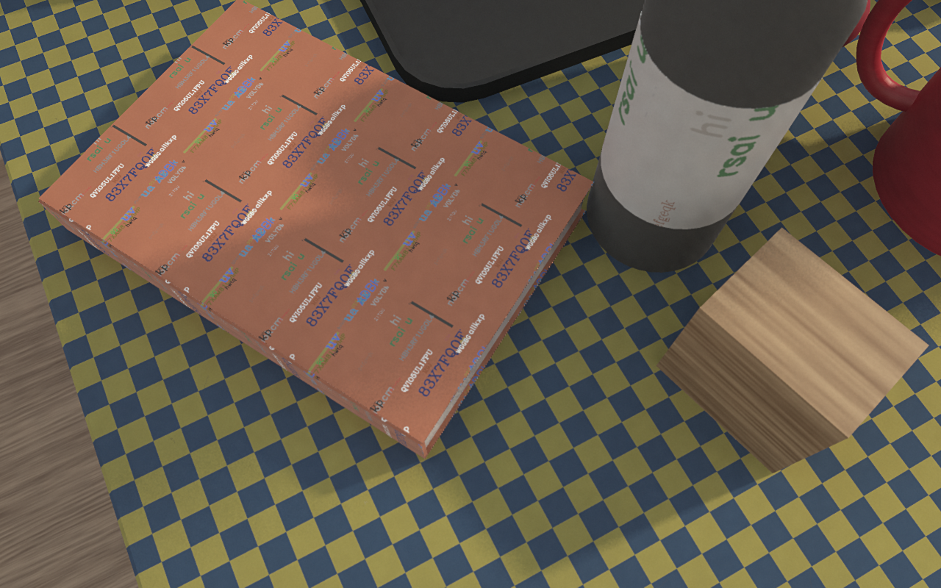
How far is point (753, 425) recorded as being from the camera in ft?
0.910

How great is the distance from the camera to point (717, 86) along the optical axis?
0.216 m

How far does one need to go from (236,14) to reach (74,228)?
125mm

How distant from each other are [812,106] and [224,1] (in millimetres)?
304

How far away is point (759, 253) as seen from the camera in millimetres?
260

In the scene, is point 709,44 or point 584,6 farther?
point 584,6

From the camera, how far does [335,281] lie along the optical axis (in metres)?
0.297

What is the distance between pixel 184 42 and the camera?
378mm

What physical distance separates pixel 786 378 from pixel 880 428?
0.089m

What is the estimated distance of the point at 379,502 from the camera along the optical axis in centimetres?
28.7

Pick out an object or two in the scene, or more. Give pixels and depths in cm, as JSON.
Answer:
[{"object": "book", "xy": [326, 217], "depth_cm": 30.8}]

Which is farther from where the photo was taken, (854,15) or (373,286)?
(373,286)

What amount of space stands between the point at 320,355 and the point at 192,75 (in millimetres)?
151

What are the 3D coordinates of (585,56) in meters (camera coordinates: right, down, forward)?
(0.058, -0.119, 0.371)

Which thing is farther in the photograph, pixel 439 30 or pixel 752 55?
pixel 439 30

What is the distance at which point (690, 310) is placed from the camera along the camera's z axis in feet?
1.049

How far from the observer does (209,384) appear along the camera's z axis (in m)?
0.306

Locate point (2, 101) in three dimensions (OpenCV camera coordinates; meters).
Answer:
(-0.229, -0.094, 0.363)
